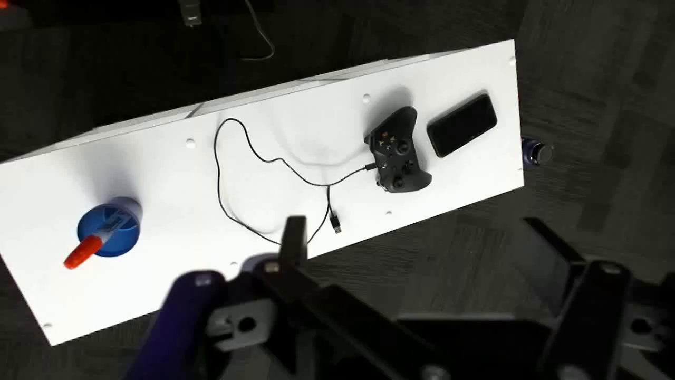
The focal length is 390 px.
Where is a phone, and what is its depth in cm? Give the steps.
Pixel: (470, 120)
Edge pixels: (432, 142), (492, 107)
Size in pixels = √((492 − 432)² + (142 − 107)²) = 69 px
Actual size ≈ 13.9 cm
Distance from the camera = focal length × actual size ÷ size in pixels = 390 × 13.9 ÷ 69 = 78.6 cm
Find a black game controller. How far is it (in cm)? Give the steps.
Pixel: (402, 176)
Edge pixels: (388, 117), (405, 192)
Size in pixels = √((405 − 388)² + (192 − 117)²) = 77 px
Actual size ≈ 13.5 cm
Distance from the camera = focal length × actual size ÷ size in pixels = 390 × 13.5 ÷ 77 = 68.4 cm
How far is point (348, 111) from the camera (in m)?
0.672
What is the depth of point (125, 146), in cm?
58.6
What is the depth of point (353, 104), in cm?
67.2
